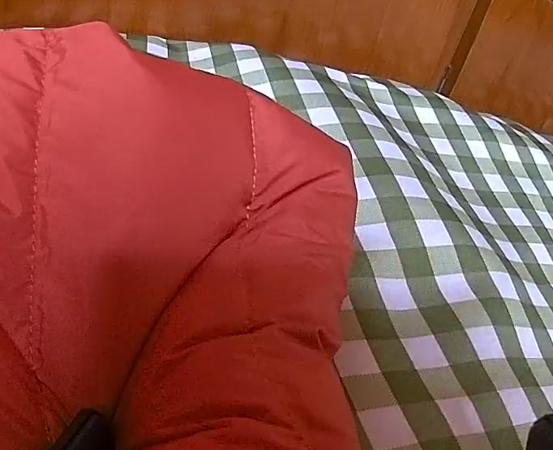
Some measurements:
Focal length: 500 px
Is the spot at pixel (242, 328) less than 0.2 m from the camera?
yes

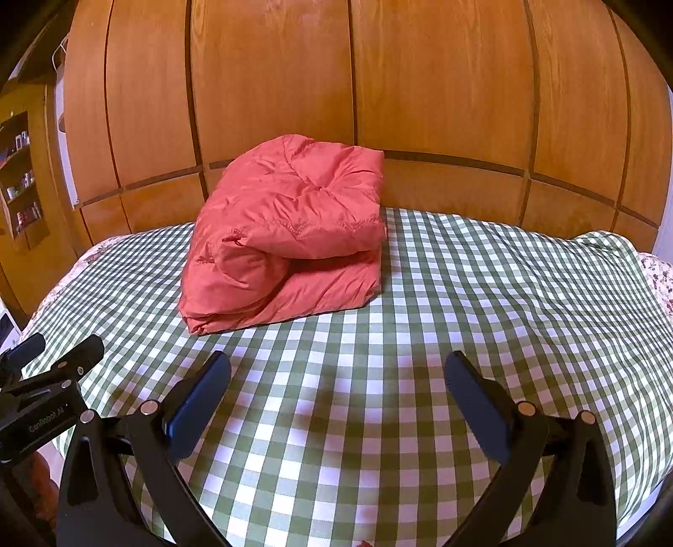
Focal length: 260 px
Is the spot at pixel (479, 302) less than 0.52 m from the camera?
yes

